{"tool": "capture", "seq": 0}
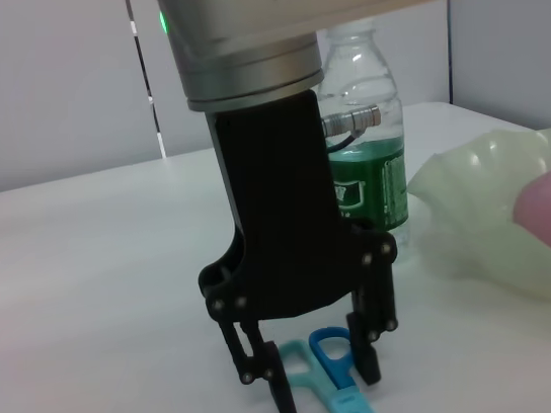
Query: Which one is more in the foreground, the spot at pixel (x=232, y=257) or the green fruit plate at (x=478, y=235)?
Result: the spot at pixel (x=232, y=257)
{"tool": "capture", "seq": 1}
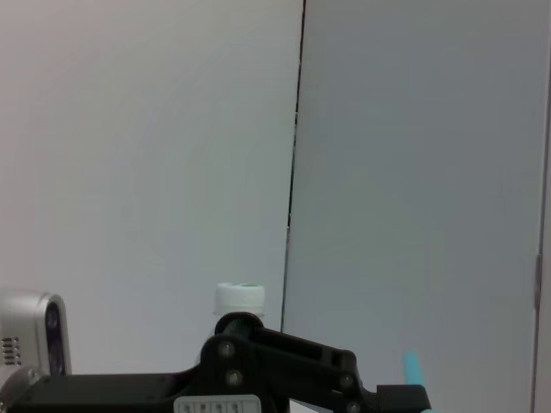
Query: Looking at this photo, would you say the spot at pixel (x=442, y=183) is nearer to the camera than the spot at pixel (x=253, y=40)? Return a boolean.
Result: true
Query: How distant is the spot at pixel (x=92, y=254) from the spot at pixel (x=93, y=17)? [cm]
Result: 27.5 cm
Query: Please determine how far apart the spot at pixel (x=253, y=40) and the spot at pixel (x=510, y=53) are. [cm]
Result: 37.0 cm
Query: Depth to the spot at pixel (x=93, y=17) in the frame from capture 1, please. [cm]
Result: 73.0 cm
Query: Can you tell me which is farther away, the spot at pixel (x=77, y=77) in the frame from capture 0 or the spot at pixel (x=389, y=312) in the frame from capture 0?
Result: the spot at pixel (x=77, y=77) in the frame from capture 0
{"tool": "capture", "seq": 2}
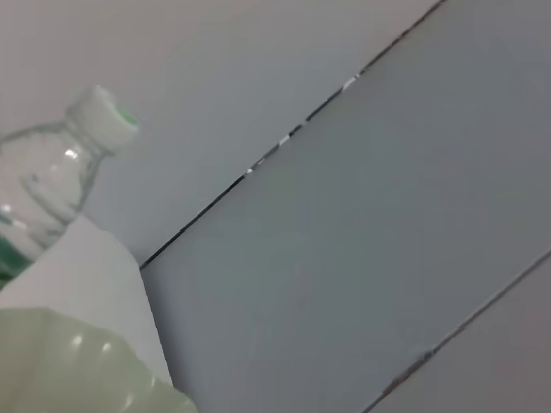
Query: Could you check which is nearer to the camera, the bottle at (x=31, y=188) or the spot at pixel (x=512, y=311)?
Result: the bottle at (x=31, y=188)
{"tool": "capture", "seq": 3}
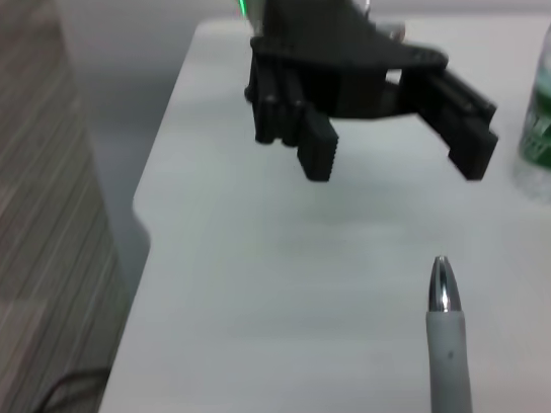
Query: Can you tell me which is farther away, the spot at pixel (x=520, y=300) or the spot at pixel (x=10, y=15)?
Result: the spot at pixel (x=10, y=15)
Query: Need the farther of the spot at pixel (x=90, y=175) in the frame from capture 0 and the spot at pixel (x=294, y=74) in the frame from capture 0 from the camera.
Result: the spot at pixel (x=90, y=175) in the frame from capture 0
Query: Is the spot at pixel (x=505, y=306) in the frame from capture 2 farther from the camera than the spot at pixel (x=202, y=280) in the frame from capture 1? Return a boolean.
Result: false
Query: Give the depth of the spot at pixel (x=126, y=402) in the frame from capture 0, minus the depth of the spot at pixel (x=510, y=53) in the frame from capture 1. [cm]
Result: -24.4 cm
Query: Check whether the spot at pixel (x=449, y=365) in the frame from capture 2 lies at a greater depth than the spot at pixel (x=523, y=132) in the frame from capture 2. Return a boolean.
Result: false
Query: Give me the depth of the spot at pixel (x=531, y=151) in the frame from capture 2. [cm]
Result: 52.0 cm
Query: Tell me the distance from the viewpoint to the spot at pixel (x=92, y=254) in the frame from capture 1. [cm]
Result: 73.2 cm
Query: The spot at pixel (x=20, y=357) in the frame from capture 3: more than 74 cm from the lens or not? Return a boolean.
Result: true
